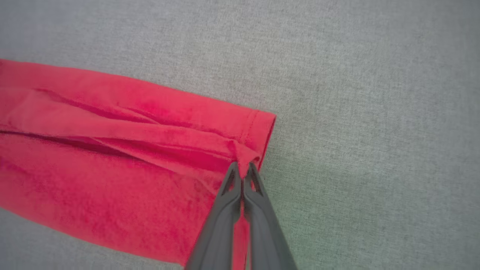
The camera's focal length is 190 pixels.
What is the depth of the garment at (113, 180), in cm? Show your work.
True span: about 12.7 cm
Edge pixels: (98, 244), (139, 80)
Span in pixels = sqrt((139 - 98)^2 + (244 - 80)^2) = 169 px
Depth = focal length * true span / span in pixels = 190 * 12.7 / 169 = 14.3 cm
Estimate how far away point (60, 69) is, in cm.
16.0
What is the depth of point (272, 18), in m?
0.179
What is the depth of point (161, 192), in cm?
13.4
